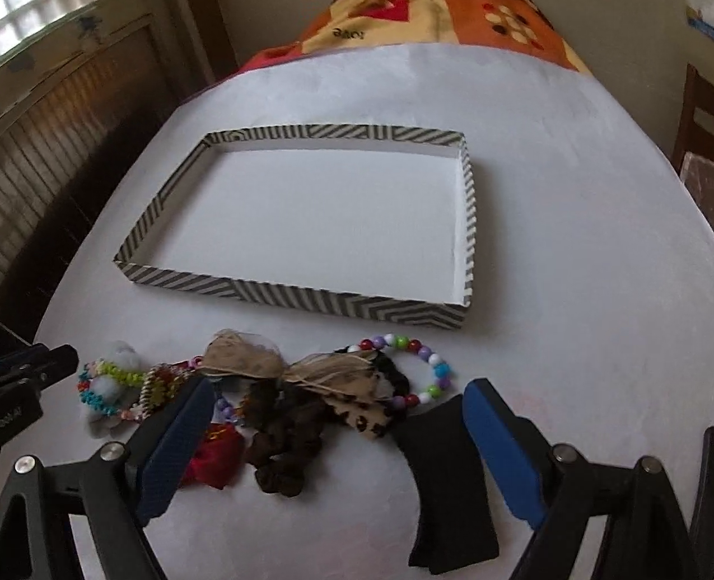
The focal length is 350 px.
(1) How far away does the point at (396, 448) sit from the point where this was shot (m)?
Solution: Around 0.209m.
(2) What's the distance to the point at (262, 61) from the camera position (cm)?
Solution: Around 47.0cm.
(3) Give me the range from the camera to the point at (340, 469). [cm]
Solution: Around 20.4cm.
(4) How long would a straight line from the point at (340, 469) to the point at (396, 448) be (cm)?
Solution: Around 4.0cm.
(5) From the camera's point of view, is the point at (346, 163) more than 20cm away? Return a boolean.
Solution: True
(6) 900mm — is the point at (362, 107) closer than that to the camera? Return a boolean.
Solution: True
